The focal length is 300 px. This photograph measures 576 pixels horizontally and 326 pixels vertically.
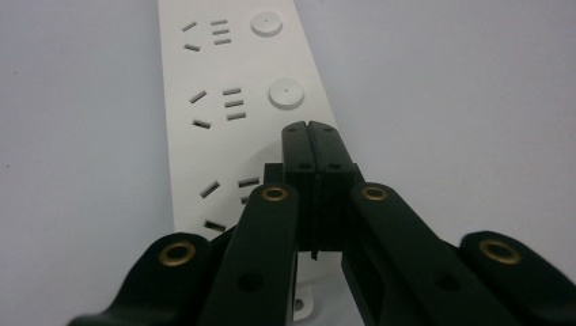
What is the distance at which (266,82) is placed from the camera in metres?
0.128

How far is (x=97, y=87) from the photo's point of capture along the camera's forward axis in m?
0.164

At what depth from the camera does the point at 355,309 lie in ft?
0.401

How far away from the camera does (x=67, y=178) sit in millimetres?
142

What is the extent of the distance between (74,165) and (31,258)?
45 mm

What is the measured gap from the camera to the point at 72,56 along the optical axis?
173 mm

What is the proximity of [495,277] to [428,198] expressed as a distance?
92 millimetres

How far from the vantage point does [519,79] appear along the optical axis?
0.171m

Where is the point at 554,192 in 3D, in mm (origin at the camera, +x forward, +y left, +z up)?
(142, -130, -14)

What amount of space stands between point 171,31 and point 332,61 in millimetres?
90

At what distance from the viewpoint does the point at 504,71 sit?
0.173 metres

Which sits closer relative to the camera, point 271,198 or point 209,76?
point 271,198

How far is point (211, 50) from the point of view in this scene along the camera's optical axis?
13.5 centimetres

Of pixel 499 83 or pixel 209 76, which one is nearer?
pixel 209 76

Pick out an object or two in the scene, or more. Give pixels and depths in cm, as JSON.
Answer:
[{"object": "round button", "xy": [285, 94], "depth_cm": 12.3}]

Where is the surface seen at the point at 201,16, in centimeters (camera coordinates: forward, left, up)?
(14.3, 4.2, 7.2)

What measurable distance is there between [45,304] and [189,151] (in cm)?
8.7

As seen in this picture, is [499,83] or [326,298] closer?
[326,298]
